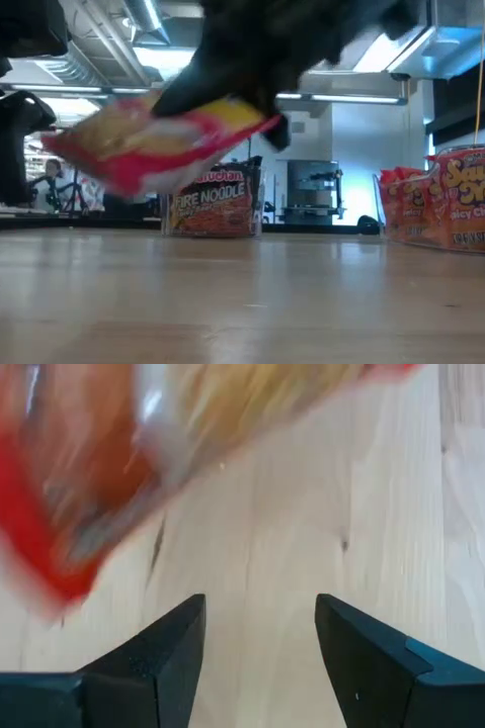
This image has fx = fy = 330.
Range to the packet at <95, 475> in inches? -> 6
Checking: how far is the point at <157, 615> from my camera right now in inches? -> 6
Can you tell if the point at <173, 653> is closer to the camera than the point at <317, 539>? -> Yes.
